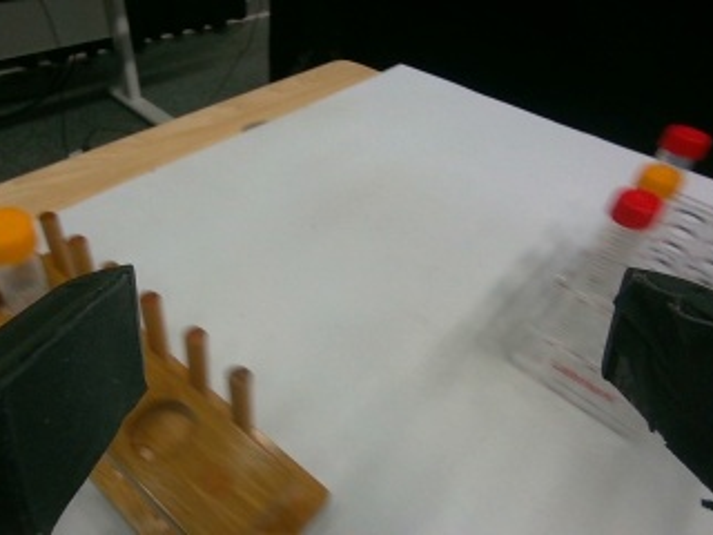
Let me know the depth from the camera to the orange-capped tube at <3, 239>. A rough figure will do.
Around 6 in
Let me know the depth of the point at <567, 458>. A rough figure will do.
Around 11 in
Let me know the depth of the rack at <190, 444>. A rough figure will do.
Around 8 in
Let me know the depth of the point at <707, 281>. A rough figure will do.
Around 11 in
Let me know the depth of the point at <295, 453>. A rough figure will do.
Around 10 in
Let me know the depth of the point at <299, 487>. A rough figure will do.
Around 9 in
